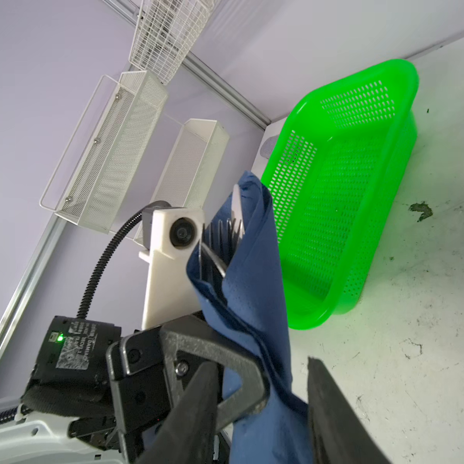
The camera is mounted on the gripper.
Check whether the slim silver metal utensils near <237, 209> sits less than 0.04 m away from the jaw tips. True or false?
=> False.
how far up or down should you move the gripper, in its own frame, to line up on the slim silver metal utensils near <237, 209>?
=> Up by 0.030 m.
